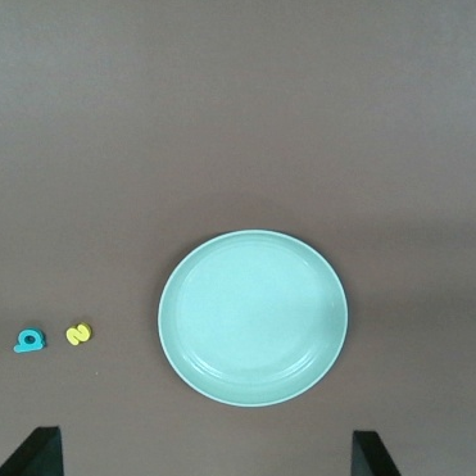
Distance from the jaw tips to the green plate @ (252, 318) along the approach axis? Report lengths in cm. Estimated 37.6 cm.
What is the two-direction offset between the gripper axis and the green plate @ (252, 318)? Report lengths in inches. Shift 0.9 in to the right and 1.8 in down.
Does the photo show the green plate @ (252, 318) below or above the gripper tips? The green plate @ (252, 318) appears above the gripper tips in the photo.
